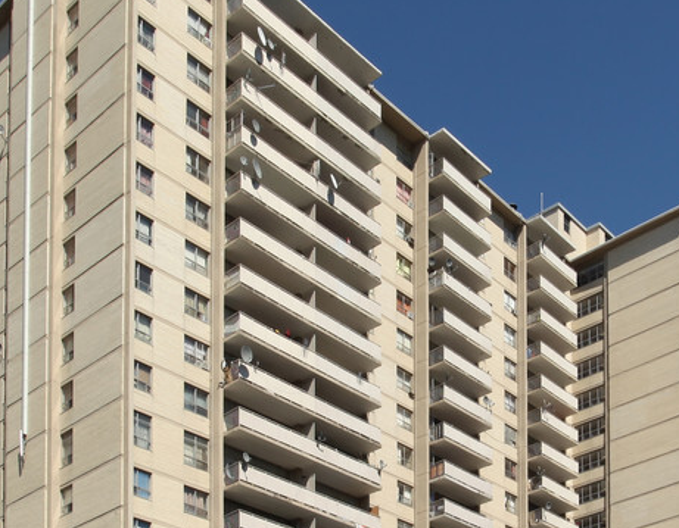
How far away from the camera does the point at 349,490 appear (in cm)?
7260

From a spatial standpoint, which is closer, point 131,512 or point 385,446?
point 131,512

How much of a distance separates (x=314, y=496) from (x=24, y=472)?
13.6 m

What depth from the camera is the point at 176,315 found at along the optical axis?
6411 centimetres

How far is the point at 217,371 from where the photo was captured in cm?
6535

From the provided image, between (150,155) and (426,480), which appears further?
(426,480)

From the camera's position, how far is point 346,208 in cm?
7476

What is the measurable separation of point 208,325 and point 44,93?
14199mm

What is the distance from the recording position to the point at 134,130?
6454 cm

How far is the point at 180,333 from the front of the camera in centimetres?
6409

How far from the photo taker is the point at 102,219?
64107 mm

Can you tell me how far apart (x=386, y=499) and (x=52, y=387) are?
66.4 ft

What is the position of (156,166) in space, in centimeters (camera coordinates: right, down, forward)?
(-832, -438, 6537)

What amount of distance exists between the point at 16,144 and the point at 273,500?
71.9 ft

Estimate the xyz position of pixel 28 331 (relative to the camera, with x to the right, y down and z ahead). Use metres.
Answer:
(-14.53, 3.23, 66.51)

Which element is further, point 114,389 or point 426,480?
point 426,480

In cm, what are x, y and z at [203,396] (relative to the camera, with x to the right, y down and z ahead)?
(-625, 613, 6471)

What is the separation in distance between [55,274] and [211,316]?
292 inches

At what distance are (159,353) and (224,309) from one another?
5.46 metres

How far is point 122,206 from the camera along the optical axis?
6306 centimetres

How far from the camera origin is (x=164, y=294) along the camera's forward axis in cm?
6383
